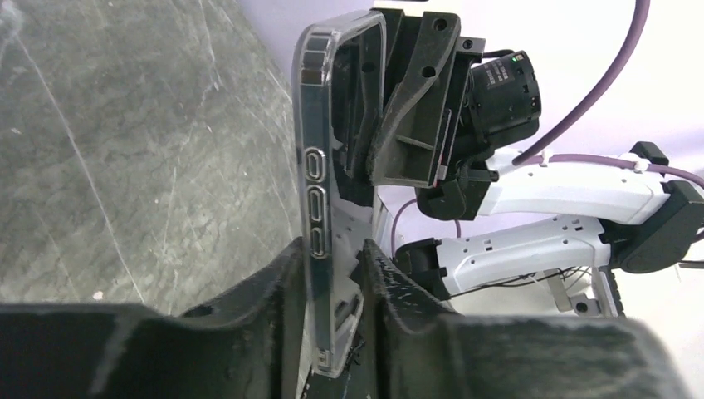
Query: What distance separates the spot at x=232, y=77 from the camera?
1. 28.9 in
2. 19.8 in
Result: 2
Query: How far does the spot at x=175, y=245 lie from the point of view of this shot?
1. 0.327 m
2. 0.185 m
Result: 1
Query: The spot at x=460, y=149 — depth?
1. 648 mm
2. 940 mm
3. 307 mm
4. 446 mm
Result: 3
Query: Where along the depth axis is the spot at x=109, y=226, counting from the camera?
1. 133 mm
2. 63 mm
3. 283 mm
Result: 3
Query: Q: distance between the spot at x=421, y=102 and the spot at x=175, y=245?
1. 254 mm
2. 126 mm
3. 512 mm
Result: 1
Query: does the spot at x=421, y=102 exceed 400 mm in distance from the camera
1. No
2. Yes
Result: 1
